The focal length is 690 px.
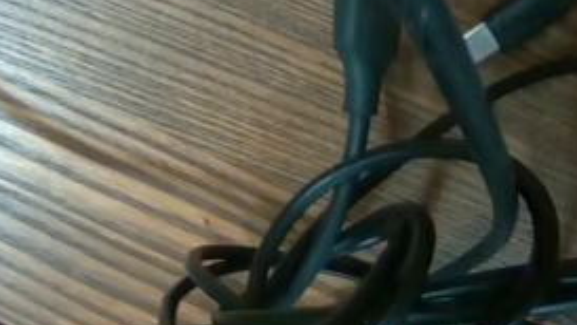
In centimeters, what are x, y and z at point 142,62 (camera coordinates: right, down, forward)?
(-3.4, -2.3, 15.8)

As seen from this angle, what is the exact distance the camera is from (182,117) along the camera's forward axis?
164 mm

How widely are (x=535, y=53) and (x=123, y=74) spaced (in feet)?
0.31

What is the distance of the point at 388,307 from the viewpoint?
4.17 inches

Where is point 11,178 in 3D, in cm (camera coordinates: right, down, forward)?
(-7.2, 0.4, 17.3)

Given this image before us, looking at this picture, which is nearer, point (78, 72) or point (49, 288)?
point (78, 72)

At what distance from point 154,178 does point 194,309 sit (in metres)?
0.04

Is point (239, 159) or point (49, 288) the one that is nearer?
point (239, 159)

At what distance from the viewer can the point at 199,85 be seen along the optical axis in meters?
0.16

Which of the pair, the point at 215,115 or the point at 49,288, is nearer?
the point at 215,115

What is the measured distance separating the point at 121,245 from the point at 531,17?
115 mm

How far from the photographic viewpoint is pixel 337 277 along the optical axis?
17.9 cm

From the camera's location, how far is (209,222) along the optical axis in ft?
0.58

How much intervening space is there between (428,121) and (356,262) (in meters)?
0.04

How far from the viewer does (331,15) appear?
151 mm

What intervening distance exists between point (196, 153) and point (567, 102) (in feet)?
0.29

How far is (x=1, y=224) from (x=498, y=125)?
130 millimetres

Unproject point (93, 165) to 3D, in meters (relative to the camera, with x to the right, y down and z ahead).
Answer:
(-0.050, 0.001, 0.171)

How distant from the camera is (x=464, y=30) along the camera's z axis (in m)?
0.15

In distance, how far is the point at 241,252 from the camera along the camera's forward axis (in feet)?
0.59

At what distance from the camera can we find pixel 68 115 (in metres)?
0.16
